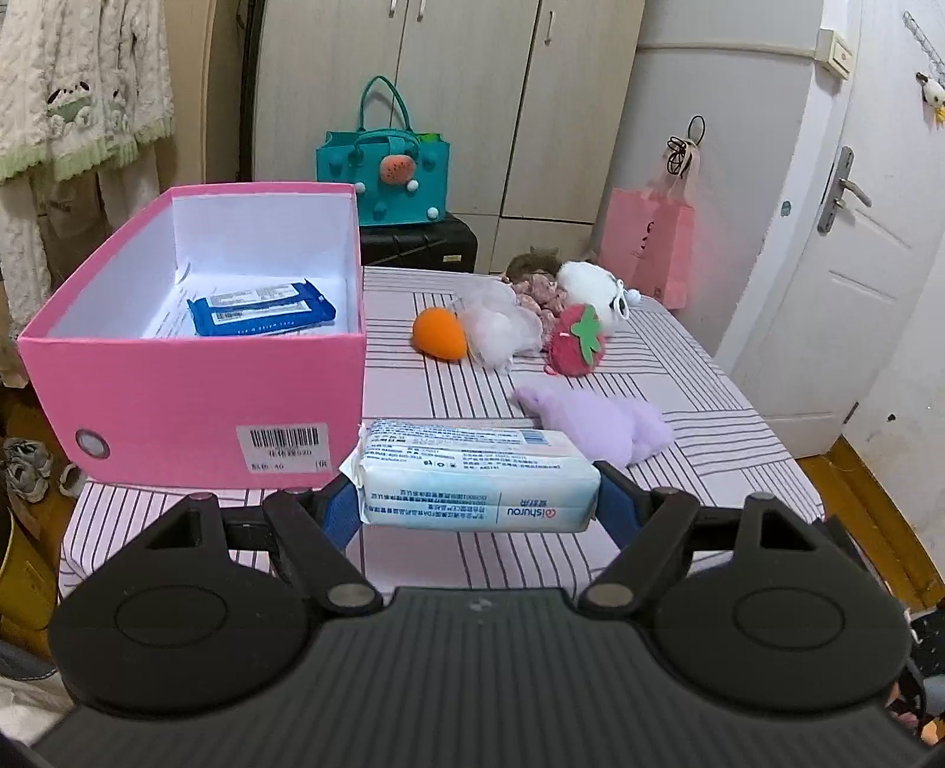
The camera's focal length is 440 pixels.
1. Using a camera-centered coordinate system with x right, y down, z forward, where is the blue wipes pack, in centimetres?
(-19.3, -5.0, 35.7)
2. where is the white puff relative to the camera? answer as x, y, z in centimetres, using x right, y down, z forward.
(2.1, -2.8, 36.7)
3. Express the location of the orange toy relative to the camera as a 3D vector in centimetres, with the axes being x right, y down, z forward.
(-3.2, -2.5, 36.5)
